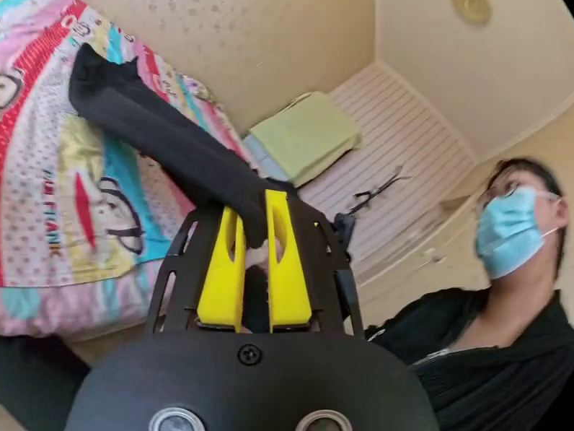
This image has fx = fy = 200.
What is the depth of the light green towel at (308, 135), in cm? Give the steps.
Physical span: about 115.3 cm
Endpoints: (287, 106), (330, 165)
Span in pixels = sqrt((330 - 287)^2 + (165 - 106)^2) = 73 px
Distance = focal length * physical span / span in pixels = 200 * 115.3 / 73 = 315.9 cm
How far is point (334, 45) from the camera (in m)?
2.37
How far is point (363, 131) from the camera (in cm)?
308.4
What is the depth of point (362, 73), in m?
3.08
